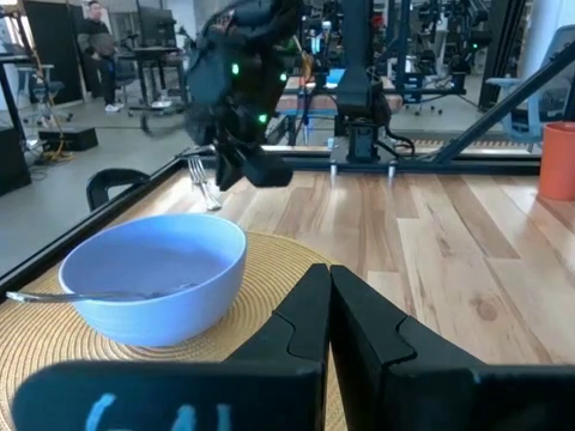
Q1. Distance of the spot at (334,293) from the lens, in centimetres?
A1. ~8.6 centimetres

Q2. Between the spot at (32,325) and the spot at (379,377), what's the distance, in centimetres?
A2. ~43.0 centimetres

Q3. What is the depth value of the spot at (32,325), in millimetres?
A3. ~388 millimetres

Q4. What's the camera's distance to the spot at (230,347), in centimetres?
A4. ~34.7 centimetres

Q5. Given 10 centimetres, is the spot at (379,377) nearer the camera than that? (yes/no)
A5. Yes

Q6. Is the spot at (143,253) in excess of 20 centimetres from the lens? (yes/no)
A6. Yes

